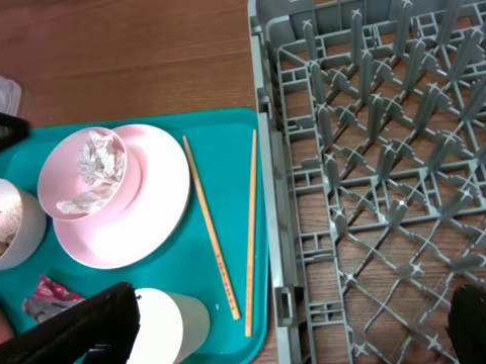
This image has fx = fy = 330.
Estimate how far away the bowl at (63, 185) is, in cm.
39.9
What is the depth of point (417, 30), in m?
0.410
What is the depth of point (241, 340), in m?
0.344
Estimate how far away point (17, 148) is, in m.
0.485
